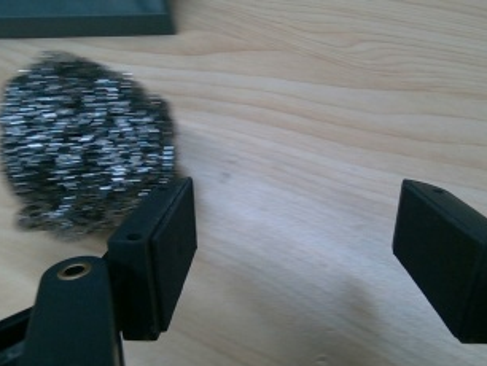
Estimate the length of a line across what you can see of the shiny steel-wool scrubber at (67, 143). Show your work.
True size ≈ 5.5 cm
Endpoints: (2, 163), (167, 115)
Size in pixels = √((167 − 2)² + (163 − 115)²) = 172 px
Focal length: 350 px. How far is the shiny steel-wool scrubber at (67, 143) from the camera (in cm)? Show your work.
Distance = focal length × true size ÷ size in pixels = 350 × 5.5 ÷ 172 = 11.2 cm
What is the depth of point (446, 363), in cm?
11.0
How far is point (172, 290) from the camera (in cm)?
7.7
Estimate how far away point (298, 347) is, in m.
0.114
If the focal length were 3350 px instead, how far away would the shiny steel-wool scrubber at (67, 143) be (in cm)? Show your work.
Distance = focal length × true size ÷ size in pixels = 3350 × 5.5 ÷ 172 = 107.1 cm
